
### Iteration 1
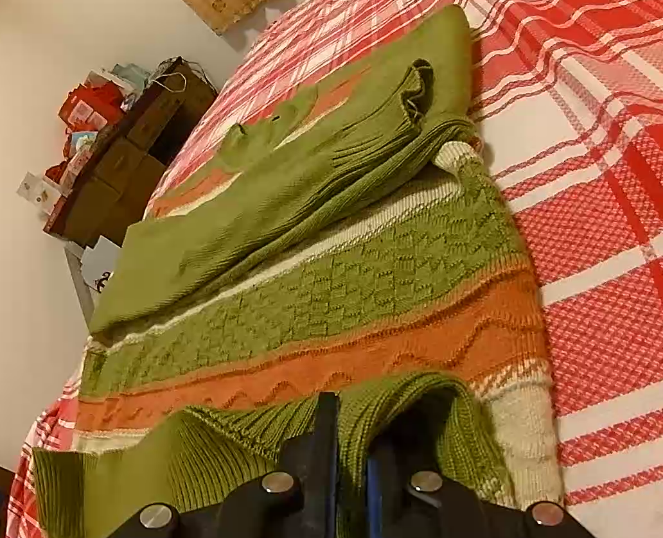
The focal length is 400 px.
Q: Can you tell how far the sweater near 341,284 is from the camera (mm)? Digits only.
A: 168
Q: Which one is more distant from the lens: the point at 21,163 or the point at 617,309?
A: point at 21,163
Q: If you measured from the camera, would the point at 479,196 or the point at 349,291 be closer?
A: point at 479,196

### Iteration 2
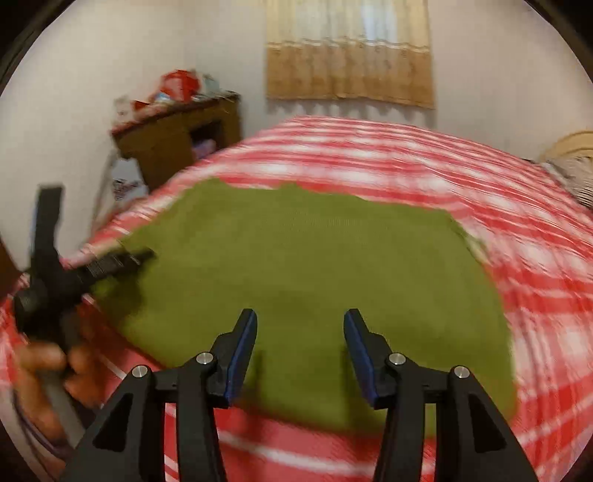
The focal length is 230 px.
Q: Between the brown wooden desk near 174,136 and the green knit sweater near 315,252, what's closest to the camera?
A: green knit sweater
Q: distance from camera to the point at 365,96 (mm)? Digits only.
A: 1504
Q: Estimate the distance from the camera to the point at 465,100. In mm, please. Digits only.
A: 1207
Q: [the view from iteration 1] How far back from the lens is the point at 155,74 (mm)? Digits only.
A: 1917
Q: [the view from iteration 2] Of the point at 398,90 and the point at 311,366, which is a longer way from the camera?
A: point at 398,90
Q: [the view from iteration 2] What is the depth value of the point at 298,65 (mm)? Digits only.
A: 1461
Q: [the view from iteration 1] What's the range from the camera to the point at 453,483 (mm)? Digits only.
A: 70
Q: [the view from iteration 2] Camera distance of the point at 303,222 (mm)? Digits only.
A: 255
